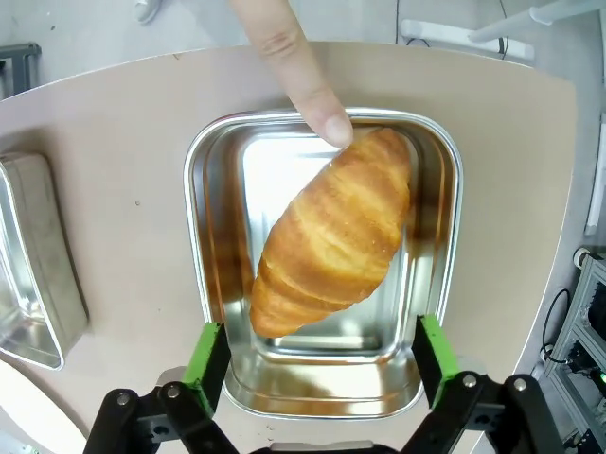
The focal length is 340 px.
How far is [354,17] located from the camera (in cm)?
85.1

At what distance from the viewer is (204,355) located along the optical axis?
0.123m

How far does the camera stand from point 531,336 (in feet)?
4.058

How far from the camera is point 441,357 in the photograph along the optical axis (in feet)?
0.351

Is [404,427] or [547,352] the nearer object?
[404,427]

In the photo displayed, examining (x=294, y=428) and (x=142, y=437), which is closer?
(x=142, y=437)

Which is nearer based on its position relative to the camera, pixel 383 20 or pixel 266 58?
pixel 266 58

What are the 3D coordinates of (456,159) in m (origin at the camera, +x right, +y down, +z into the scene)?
(0.067, -0.033, 0.136)

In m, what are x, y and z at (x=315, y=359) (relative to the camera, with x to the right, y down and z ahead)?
(0.009, 0.093, 0.241)

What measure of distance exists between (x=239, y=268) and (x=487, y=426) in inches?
6.56

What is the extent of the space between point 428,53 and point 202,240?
162 mm

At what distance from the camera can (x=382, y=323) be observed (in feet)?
0.760

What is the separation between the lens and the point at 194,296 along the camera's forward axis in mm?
238

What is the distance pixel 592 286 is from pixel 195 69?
4.802 ft

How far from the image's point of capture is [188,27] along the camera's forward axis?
910mm

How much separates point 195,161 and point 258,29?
67 mm

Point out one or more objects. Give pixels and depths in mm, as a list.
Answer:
- golden-brown ridged croissant (333, 234): 136 mm
- shallow rectangular stainless-steel tray (322, 383): 223 mm

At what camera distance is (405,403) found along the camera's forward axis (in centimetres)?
19.2
